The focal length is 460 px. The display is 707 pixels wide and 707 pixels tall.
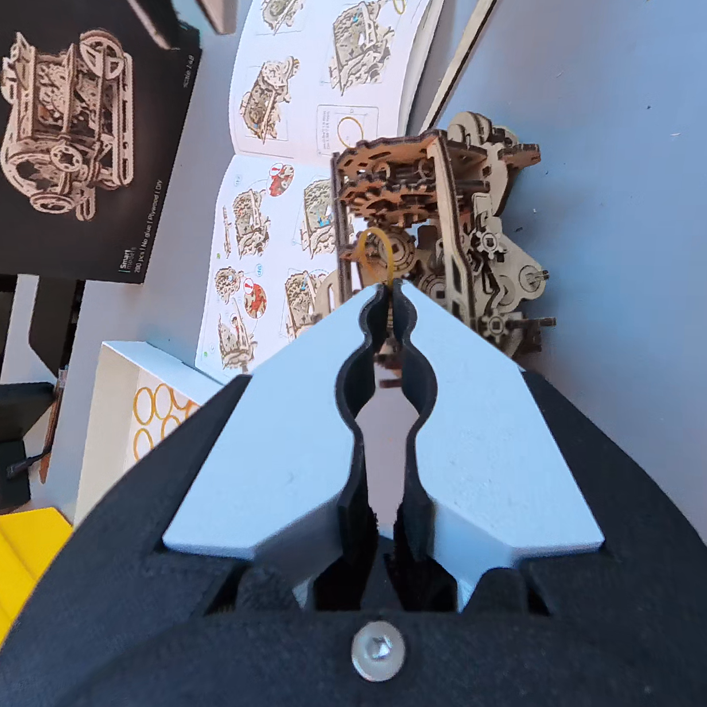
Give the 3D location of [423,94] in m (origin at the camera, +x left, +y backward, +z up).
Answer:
(-0.036, -0.222, 0.131)

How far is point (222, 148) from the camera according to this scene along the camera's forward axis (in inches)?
12.94

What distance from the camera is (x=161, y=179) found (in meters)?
0.37

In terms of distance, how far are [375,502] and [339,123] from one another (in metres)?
0.20

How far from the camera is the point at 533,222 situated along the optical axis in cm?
18.9

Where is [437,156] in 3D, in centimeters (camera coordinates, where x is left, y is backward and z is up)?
(-2.8, -14.6, 6.5)

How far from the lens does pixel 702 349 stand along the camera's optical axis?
0.15 metres

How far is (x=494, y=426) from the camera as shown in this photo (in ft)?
0.27

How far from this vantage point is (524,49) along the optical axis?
0.19 m

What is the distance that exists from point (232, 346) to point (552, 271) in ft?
0.69

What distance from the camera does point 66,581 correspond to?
0.07 meters

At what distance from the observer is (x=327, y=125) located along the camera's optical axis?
250 millimetres

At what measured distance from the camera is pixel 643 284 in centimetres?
16.3

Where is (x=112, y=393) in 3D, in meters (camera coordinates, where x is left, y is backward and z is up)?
(0.190, -0.390, -0.030)
